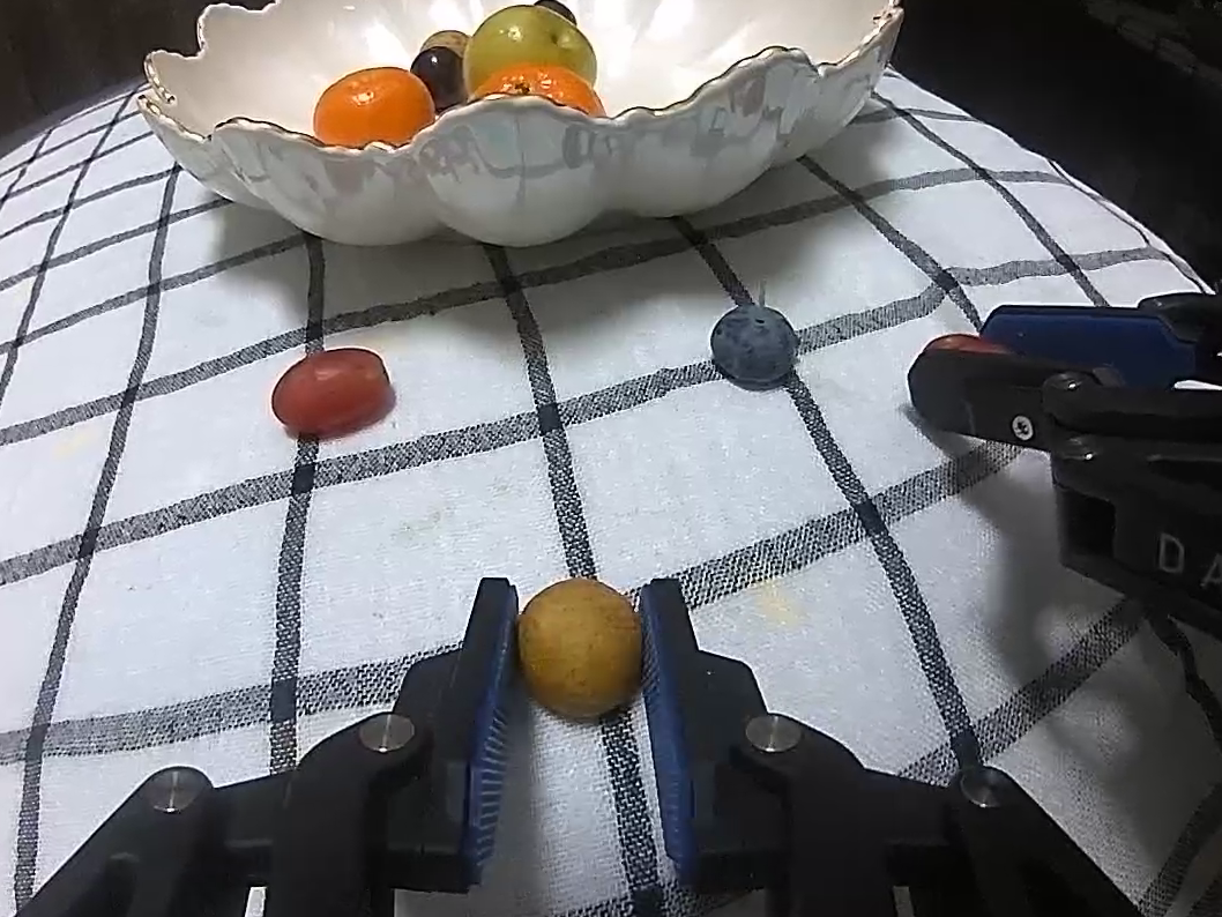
If the green fruit at [524, 34] were picked up and set down at the checked cloth at [50, 554], it would have traveled across the image to the left.
Along the camera's depth axis, the blueberry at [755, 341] relative to the small round yellow-brown fruit at [575, 633] is farther.
For the small round yellow-brown fruit at [575, 633] to get to the checked cloth at [50, 554], it must be dragged across the image to the left.
